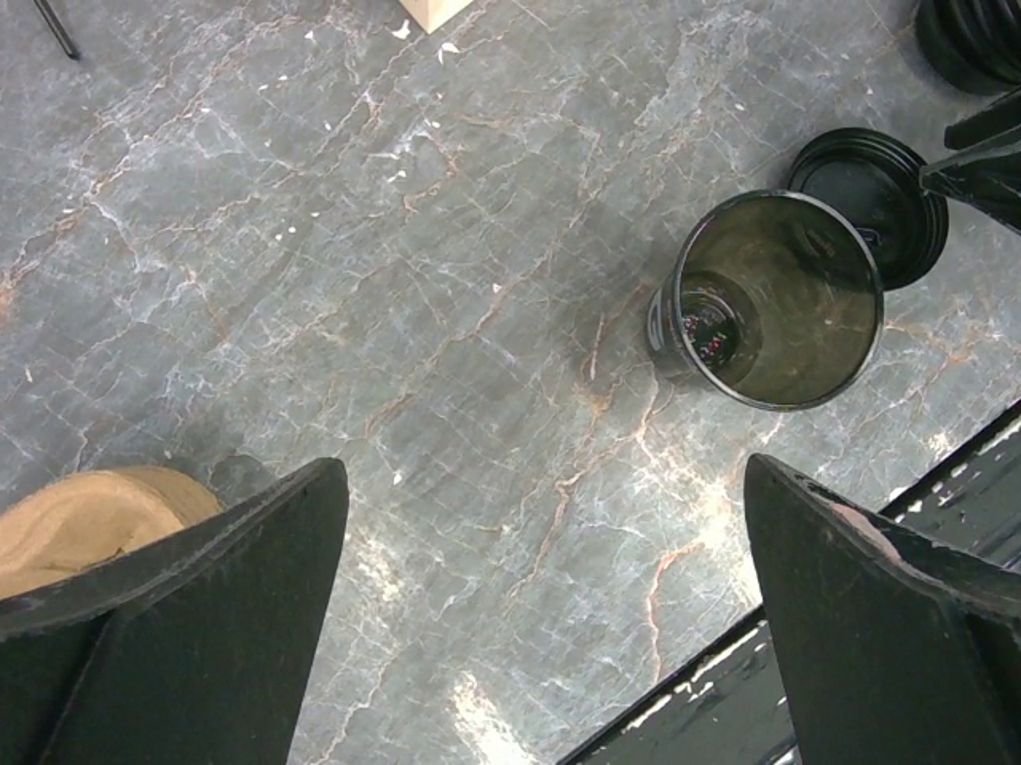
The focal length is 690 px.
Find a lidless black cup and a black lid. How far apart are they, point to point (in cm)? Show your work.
Lidless black cup: pixel (768, 302), depth ≈ 34.6 cm
Black lid: pixel (857, 171), depth ≈ 37.4 cm
Gap across the image ≈ 9.4 cm
Depth gap = 37.4 − 34.6 = 2.8 cm
Straight-line distance = √(gap across the image² + depth gap²) = √(9.4² + 2.8²) = 9.8 cm
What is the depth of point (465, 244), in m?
0.35
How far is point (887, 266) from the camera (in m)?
0.37
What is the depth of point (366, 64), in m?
0.35
